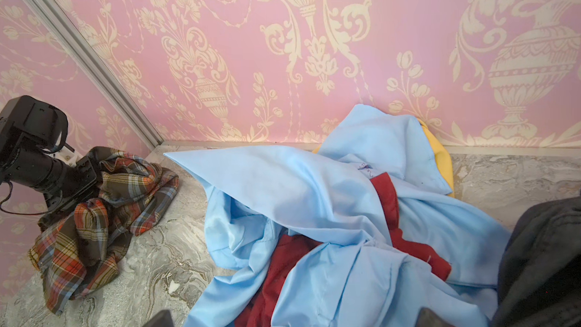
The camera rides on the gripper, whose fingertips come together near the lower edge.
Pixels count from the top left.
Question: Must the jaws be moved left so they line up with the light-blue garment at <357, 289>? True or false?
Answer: false

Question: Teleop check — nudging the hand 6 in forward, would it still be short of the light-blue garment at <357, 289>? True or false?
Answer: false

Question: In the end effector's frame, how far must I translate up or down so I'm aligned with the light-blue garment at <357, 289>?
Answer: 2.6 in down

